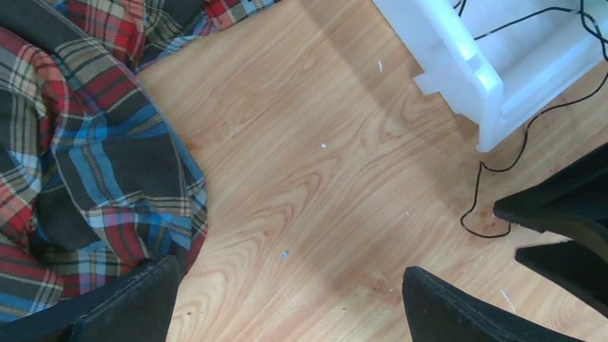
What's the distance to the plaid cloth at pixel (18, 163) from the camera position? I need it in inches. 9.2
how much do we shift the wrist sideways to center the fingers on the white tray at pixel (479, 81)
I need it in inches. Positive means right. +3.6
What's the lateral misalignment of the plaid cloth at pixel (18, 163) relative to the jaws? I need it in inches. Positive means right. -6.5
Along the direction of approach, how far does the white tray at pixel (479, 81) lie ahead of the tips? I need it in inches. 3.8
